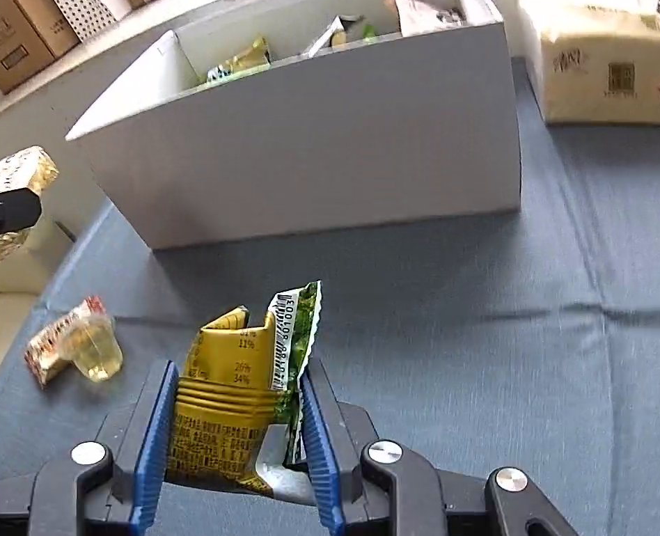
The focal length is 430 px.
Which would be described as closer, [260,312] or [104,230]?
[260,312]

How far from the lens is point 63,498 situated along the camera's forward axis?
0.053 metres

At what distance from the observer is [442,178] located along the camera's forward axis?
0.790 feet

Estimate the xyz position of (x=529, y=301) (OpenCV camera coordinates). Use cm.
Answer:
(10.7, 1.7, 20.9)

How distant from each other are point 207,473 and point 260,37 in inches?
15.19

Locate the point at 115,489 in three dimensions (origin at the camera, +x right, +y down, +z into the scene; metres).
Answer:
(-0.037, 0.041, 0.063)

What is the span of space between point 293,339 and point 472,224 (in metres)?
0.181

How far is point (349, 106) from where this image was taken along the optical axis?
21.2 cm

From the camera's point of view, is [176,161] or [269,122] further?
[176,161]

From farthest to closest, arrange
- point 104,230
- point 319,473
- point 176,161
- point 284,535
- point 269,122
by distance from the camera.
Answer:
point 104,230 → point 176,161 → point 269,122 → point 284,535 → point 319,473

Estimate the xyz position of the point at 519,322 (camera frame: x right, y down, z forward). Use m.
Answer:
(0.099, 0.027, 0.203)

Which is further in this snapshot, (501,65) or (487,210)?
(487,210)

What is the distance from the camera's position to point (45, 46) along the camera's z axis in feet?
2.008

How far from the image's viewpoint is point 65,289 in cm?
33.7

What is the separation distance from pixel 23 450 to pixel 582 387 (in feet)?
1.136

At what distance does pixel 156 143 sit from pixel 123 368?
0.151 meters

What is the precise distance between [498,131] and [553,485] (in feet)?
0.566

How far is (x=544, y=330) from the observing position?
0.643 feet

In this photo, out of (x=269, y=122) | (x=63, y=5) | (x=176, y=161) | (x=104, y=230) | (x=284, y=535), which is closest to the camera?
(x=284, y=535)

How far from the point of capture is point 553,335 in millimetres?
192

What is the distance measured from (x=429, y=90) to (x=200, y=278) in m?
0.197

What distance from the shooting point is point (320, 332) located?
0.235 meters

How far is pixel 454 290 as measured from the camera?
0.748 feet
